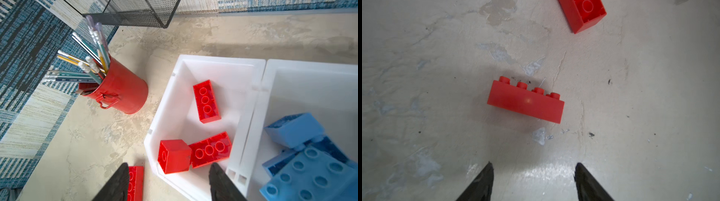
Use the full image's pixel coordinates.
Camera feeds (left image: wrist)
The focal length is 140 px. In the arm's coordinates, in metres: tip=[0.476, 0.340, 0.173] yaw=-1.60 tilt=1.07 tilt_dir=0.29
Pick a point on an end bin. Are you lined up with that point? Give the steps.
End bin: pixel (161, 102)
Where the gripper would land if lowered straight down: (217, 175)
Gap right in the image ~ -0.050 m
Gap up in the image ~ 0.090 m
Image right, in the arm's axes = (cos(yaw), sin(yaw)) = (cos(-1.60), sin(-1.60)) = (-0.029, -1.000)
Image up, in the arm's axes = (-sin(yaw), cos(yaw)) = (1.000, -0.029)
Move = gap right * image right + gap up * image up = -0.050 * (-0.029, -1.000) + 0.090 * (1.000, -0.029) = (0.091, 0.047) m
New position = tip + move = (0.476, 0.340) + (0.091, 0.047) = (0.567, 0.387) m
Length of the move = sqrt(0.091**2 + 0.047**2) = 0.102 m
Lined up (within 0.02 m)? 0.102 >= 0.02, so no
